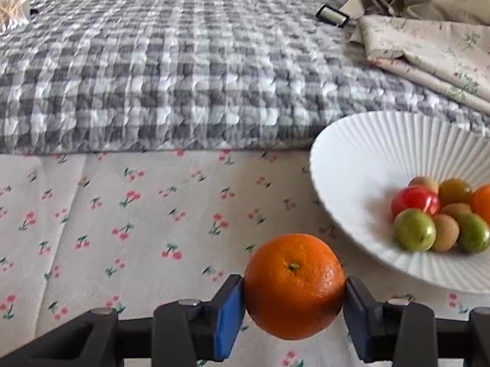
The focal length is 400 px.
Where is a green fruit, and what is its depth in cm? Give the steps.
Position in the image: (414, 228)
Opposite edges: (414, 208), (414, 251)
Size in the image = 251 − 208 = 43 px
True size ≈ 2.9 cm
Depth = focal length × true size ÷ size in the image = 400 × 2.9 ÷ 43 = 27.0 cm
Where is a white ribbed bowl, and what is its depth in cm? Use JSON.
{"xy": [364, 158], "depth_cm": 34.3}
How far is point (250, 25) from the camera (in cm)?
46.9
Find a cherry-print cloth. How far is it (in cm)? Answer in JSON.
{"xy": [1, 247], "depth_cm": 23.7}
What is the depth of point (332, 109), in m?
0.38
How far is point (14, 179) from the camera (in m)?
0.29
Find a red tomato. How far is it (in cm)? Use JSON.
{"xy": [414, 196], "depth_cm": 29.4}
